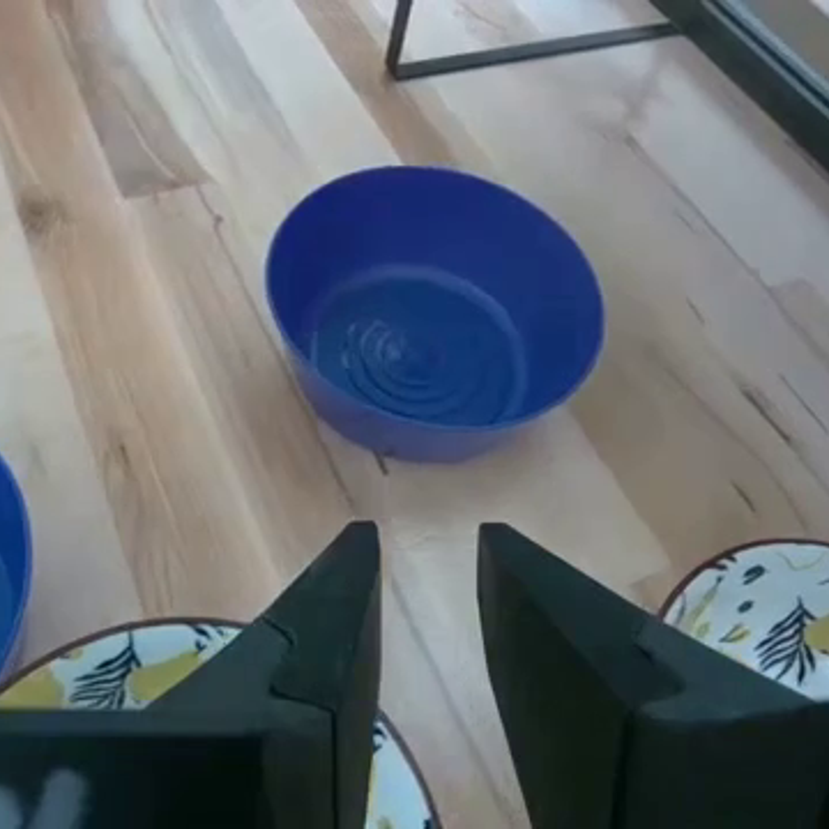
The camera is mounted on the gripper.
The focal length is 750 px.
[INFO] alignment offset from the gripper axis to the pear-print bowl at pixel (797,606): right: 12 cm, down: 7 cm
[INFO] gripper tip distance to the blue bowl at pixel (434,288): 21 cm
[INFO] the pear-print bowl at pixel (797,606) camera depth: 22 cm
